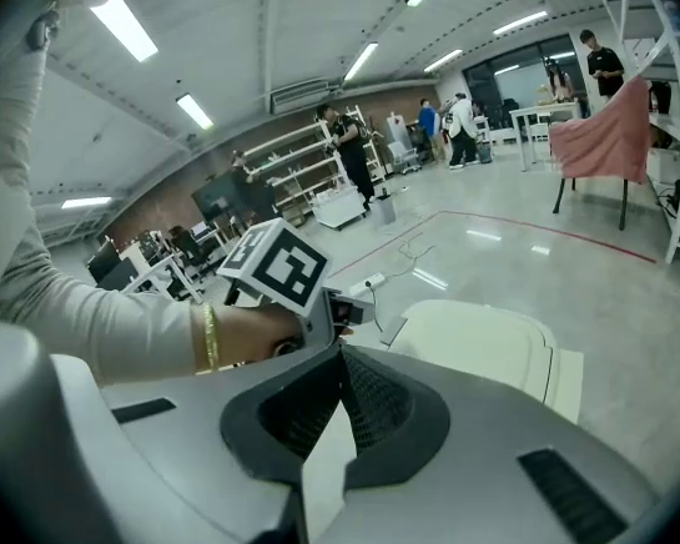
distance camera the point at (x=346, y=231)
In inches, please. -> 85.7 inches from the camera.
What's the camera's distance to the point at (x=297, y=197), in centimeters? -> I'd say 391.9 centimeters.
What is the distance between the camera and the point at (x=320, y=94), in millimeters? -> About 3142 millimeters from the camera.
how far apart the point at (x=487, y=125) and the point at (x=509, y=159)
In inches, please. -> It's about 32.3 inches.
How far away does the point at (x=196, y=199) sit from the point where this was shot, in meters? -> I'd say 3.288 meters.
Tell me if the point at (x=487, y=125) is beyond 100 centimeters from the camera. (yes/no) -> Yes.
